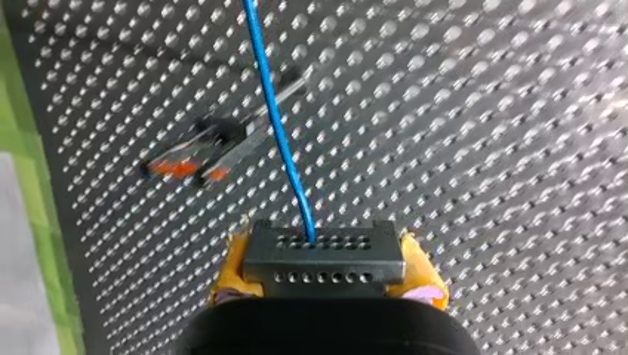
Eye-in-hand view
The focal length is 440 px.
Along the optical axis, what's the offset from the surface at (474, 278) to the surface at (22, 302)? Roughly is fine.
About 20 cm
depth of the surface at (94, 77)
Roughly is fine.
About 37 cm
depth from camera for the black connector at (323, 256)
Roughly is fine.
About 11 cm
How far away from the viewer does the surface at (504, 102) sit? Roughly is fine.
About 29 cm
how far is the black connector at (323, 256) from the surface at (131, 164) in real life
Roughly is fine.
About 33 cm
